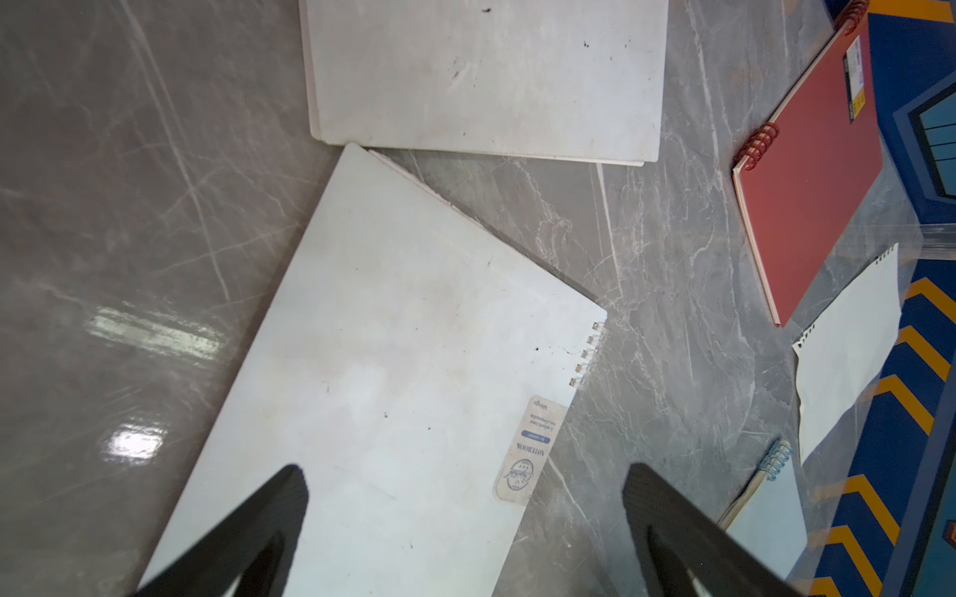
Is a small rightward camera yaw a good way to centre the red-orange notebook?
yes
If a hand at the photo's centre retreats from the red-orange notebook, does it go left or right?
left
